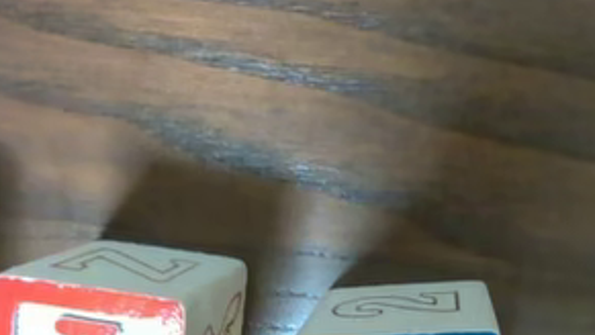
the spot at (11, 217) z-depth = 13.3 centimeters
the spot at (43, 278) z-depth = 9.9 centimeters
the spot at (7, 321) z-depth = 10.0 centimeters
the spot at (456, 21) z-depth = 11.3 centimeters
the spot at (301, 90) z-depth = 11.9 centimeters
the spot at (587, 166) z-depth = 10.9 centimeters
